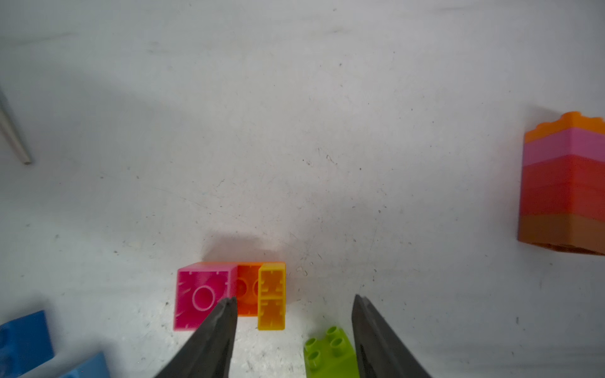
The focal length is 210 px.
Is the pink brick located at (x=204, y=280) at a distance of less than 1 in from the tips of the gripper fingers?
no
